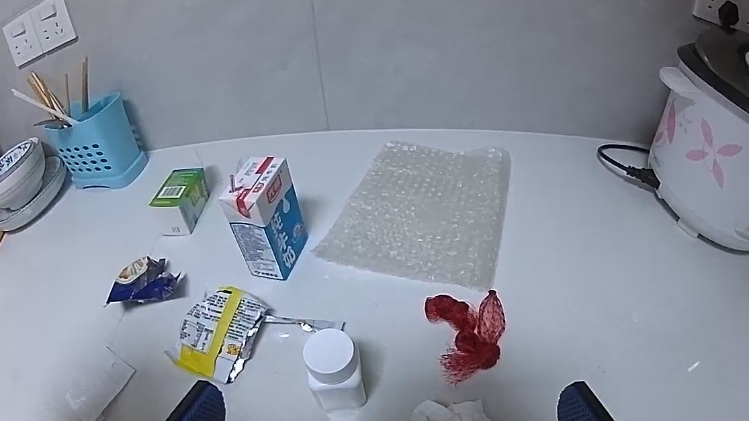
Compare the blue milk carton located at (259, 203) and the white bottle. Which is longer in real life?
The blue milk carton.

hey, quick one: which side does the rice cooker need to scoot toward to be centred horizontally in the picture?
Left.

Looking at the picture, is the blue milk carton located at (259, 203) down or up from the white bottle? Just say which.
Up.

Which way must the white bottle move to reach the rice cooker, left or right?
Right.

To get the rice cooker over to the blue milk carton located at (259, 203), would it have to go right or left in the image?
Left.

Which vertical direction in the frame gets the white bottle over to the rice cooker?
Up.

